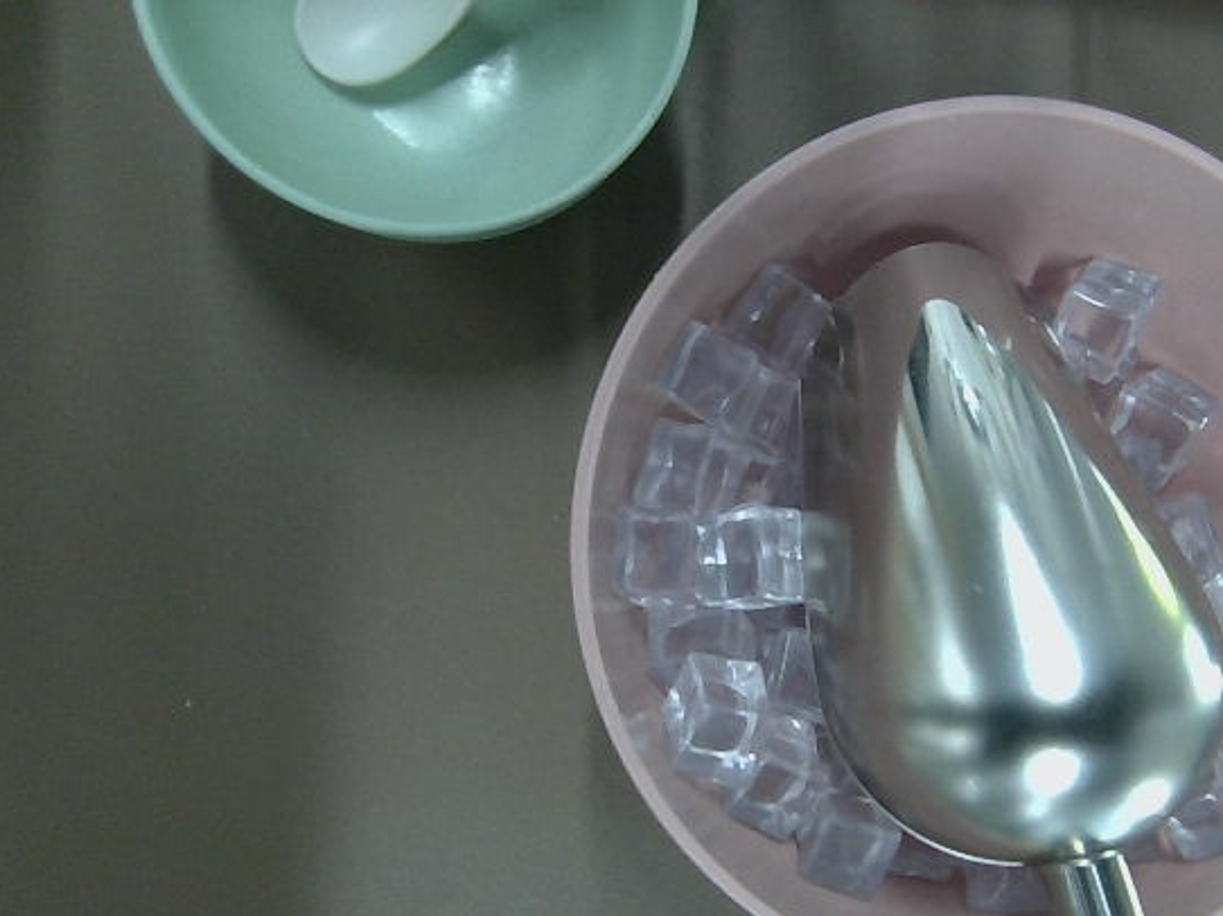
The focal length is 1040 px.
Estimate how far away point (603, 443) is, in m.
0.223
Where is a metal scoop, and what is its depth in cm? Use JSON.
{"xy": [1021, 675], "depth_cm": 22.8}
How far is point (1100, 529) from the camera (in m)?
0.237
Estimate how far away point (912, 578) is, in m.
0.240
